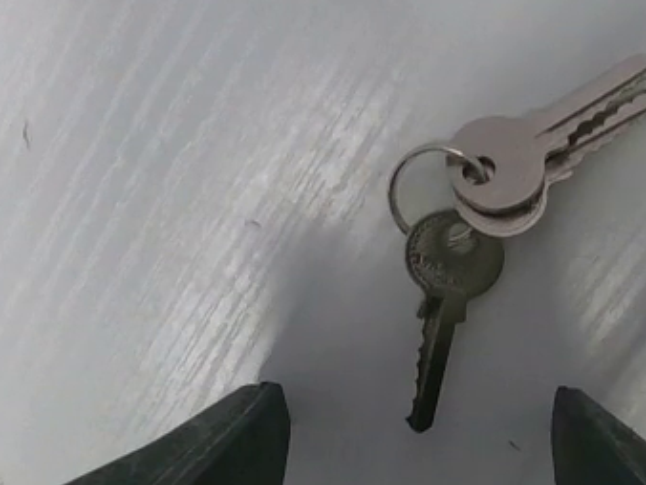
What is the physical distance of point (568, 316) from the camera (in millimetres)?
141

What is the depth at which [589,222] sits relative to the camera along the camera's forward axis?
13.9 centimetres

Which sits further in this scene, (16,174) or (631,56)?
(16,174)

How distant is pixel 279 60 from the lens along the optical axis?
146 mm

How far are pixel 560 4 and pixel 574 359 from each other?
6.7 cm

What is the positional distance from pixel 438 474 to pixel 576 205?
0.06 m

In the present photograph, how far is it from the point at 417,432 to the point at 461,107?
0.06m

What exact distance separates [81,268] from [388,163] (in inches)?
2.53

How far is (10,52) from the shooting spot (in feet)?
0.51

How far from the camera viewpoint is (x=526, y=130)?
0.14 meters

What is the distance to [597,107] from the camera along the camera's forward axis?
135 millimetres

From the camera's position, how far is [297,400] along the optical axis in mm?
152

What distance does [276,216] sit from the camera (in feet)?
0.49

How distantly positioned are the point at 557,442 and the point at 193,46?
0.10 m

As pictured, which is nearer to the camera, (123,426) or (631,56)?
(631,56)

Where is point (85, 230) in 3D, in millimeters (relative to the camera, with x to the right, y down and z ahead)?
(-46, -2, 155)

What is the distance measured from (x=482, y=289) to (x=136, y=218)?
69mm

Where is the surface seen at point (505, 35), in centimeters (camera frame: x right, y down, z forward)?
(3.4, -3.8, 13.9)

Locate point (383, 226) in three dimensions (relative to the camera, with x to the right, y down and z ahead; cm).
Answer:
(1.2, -0.3, 14.6)

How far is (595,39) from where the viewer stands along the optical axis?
136mm
